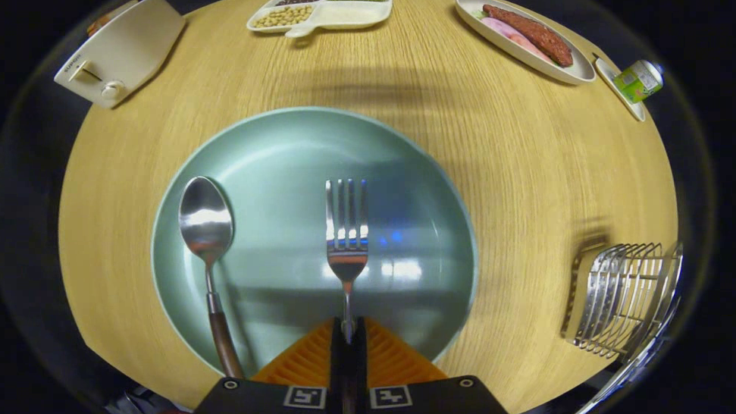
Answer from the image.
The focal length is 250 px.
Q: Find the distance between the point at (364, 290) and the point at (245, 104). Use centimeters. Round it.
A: 20 cm.
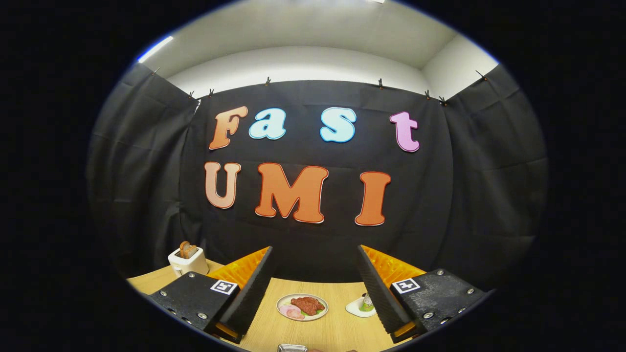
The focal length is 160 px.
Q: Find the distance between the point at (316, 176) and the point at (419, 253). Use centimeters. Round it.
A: 80 cm.
